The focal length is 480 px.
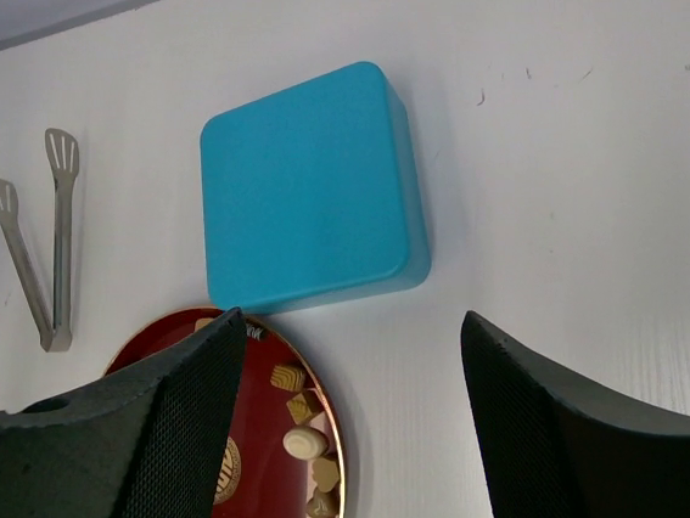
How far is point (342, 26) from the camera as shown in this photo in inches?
18.93

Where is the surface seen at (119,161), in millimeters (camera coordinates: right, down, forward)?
(-272, -118, 582)

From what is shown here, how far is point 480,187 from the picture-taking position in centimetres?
39.5

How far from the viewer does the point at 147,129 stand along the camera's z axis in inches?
22.48

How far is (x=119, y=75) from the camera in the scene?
2.003 ft

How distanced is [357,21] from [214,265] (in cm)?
27.9

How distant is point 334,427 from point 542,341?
0.582ft

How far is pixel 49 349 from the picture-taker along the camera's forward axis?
547 millimetres

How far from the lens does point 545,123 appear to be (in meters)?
0.382

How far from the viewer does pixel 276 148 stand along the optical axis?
406 millimetres

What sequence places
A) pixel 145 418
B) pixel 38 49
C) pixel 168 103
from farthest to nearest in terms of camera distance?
pixel 38 49
pixel 168 103
pixel 145 418

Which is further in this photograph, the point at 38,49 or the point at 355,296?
the point at 38,49

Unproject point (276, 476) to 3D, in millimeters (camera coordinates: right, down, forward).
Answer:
(-61, 194, 424)

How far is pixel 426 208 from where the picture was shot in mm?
411

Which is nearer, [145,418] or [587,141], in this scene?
[145,418]

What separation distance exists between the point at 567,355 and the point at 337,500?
216 mm

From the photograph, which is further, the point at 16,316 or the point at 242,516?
the point at 16,316

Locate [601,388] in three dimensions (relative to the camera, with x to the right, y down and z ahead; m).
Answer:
(0.048, 0.024, 0.086)

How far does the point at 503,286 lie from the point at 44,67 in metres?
0.693

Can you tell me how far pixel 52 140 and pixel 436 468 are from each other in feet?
2.030

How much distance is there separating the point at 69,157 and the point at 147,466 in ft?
2.096

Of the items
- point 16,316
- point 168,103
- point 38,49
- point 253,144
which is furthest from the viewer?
point 38,49

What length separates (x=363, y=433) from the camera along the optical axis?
0.401m
